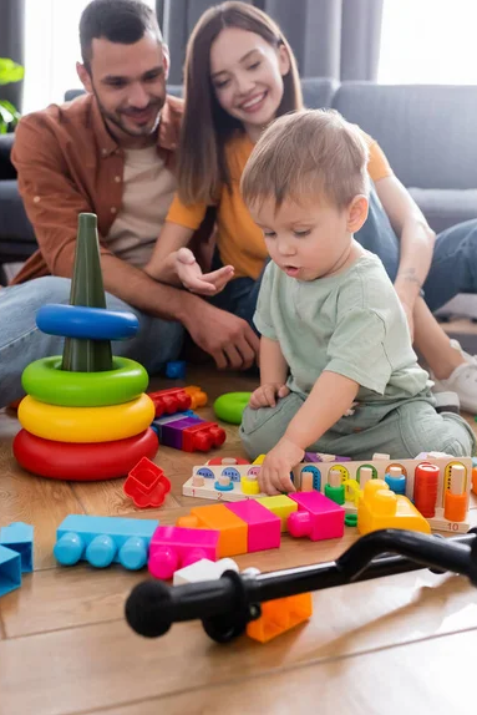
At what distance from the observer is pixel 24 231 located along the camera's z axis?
2646 millimetres

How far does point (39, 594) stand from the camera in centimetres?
81

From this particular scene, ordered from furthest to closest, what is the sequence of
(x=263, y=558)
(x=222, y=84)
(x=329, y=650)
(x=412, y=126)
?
1. (x=412, y=126)
2. (x=222, y=84)
3. (x=263, y=558)
4. (x=329, y=650)

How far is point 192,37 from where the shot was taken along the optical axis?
1.50 m

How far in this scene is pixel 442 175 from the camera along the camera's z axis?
2.67m

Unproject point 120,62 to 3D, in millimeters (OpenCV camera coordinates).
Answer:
(-233, -581, 1516)

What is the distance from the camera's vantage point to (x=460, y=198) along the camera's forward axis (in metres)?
2.35

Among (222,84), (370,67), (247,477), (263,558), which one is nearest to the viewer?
(263,558)

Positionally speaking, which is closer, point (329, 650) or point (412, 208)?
point (329, 650)

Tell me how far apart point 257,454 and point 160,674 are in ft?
1.93

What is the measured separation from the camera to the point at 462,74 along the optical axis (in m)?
3.11

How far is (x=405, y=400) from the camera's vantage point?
3.85 feet

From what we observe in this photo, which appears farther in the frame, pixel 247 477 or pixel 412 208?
pixel 412 208

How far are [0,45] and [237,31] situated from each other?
264 cm

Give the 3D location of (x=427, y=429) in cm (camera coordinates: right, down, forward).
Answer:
(28, 11, 114)

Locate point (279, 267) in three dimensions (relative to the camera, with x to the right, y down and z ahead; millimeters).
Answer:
(60, -131, 1118)

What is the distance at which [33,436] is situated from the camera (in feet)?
3.84

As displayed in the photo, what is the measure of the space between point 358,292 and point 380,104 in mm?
1839

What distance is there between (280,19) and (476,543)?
3127 mm

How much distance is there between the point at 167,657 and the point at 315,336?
23.2 inches

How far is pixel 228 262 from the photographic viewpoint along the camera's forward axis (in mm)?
1748

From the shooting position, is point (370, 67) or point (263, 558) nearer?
point (263, 558)

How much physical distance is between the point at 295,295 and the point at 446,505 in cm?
37
